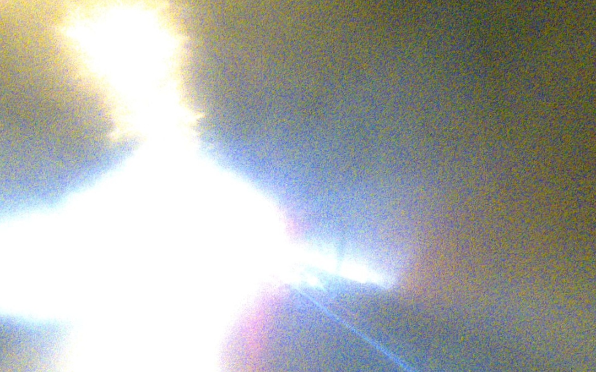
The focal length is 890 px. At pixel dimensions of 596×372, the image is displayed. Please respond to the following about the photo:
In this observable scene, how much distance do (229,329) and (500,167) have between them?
16267 mm

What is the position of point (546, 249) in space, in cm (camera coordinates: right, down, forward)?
(295, 73, 1078)

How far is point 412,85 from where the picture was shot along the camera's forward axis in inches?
650

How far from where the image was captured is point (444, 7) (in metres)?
13.1

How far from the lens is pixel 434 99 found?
15.2 metres

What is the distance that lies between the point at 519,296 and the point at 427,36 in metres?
4.95

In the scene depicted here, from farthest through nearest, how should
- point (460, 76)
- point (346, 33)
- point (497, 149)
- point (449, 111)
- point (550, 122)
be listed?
point (346, 33)
point (449, 111)
point (460, 76)
point (497, 149)
point (550, 122)

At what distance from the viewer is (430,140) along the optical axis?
16.3 meters

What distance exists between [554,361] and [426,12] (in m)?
6.66

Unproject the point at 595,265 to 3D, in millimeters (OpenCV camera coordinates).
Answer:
(3074, 794, 9435)

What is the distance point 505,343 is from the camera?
427 inches

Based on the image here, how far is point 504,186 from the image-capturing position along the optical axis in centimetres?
1213

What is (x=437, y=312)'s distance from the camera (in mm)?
14580

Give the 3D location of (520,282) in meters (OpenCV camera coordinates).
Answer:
(2.77, 1.15, 11.29)

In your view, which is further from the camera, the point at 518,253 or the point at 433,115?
the point at 433,115

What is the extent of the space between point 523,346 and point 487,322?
2.10 meters

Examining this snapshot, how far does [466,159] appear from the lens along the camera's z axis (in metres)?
14.2

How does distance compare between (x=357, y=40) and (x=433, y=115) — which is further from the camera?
(x=357, y=40)

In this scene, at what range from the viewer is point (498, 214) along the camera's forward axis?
12678 millimetres

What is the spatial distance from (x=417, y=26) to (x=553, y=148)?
4.49 metres

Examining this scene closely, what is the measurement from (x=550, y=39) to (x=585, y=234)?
2.20 m

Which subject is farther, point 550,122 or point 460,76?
point 460,76

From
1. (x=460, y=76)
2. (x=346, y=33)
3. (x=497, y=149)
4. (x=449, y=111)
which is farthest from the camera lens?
(x=346, y=33)
